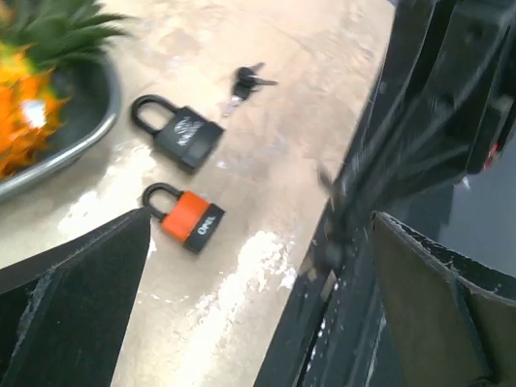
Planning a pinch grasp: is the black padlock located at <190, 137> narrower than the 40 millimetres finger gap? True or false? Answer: false
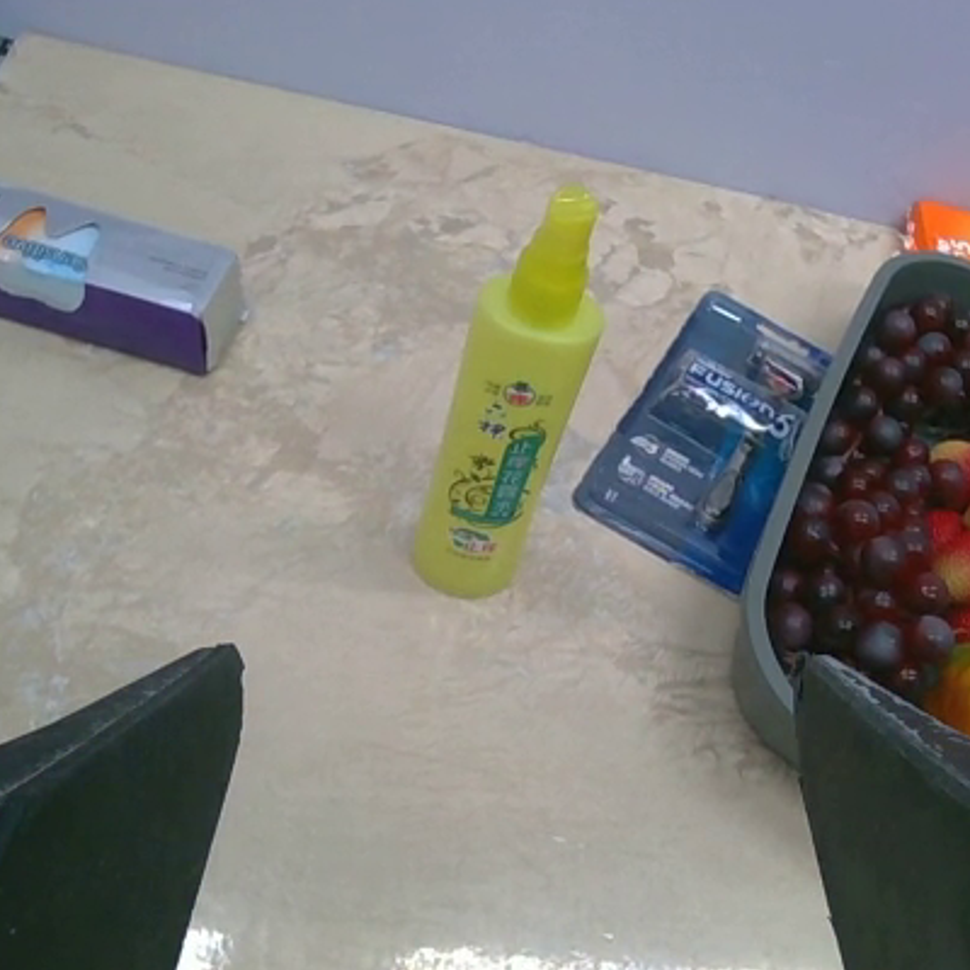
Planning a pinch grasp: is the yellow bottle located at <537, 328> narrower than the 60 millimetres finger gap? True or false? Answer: true
